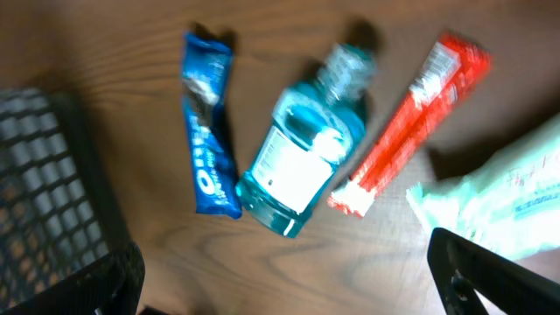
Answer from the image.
**To push the red wrapper closer to the teal mouthwash bottle at column 318, row 128, which way in the camera image should the gripper shove it, left or right?
1: right
2: left**
2

**After rotating the picture a whole turn, is the red wrapper on the left or right of the teal mouthwash bottle at column 318, row 128?
1: left
2: right**
2

**A horizontal line sweeps down the photo from the top edge. Which of the teal mouthwash bottle at column 318, row 128 or the red wrapper does it touch first?
1: the red wrapper
2: the teal mouthwash bottle**
1

